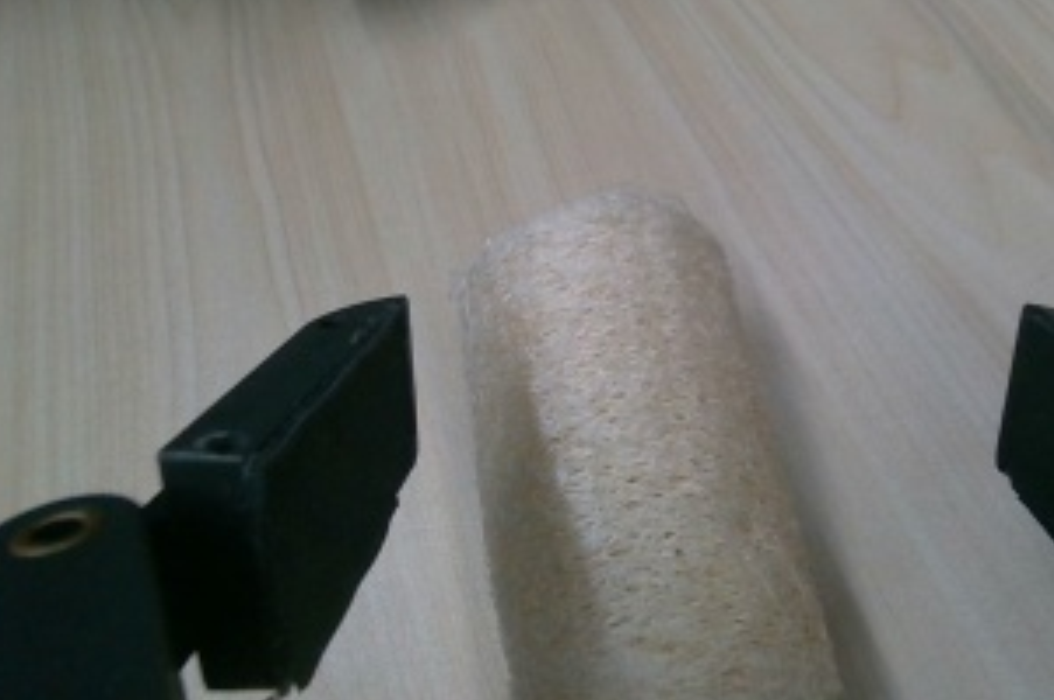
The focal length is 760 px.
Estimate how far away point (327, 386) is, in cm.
7.2
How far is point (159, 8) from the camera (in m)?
0.24
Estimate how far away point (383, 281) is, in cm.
18.0
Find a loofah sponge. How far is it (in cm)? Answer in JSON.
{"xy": [656, 603], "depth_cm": 9.4}
